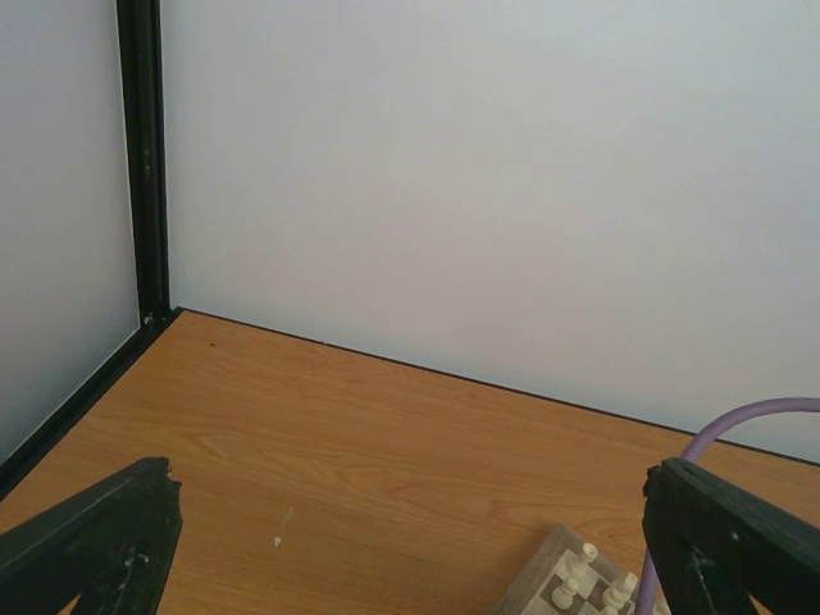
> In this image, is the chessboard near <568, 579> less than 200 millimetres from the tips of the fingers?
No.
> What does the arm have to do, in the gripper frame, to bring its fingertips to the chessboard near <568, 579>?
Right by 130 millimetres, down by 302 millimetres, forward by 208 millimetres.
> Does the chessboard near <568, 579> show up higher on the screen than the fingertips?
No.
